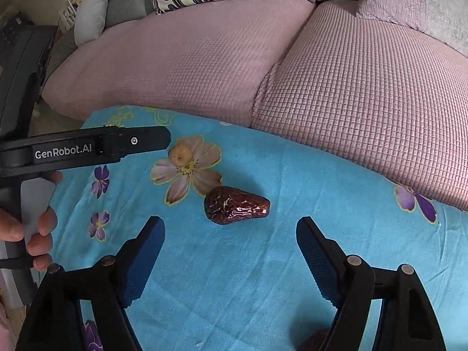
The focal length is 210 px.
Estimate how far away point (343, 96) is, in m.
0.21
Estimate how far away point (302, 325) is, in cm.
12.2
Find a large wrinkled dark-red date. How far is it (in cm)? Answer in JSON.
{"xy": [226, 204], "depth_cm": 16.6}
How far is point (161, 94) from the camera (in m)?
0.33
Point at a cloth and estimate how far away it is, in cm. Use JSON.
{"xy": [232, 296], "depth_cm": 15.0}
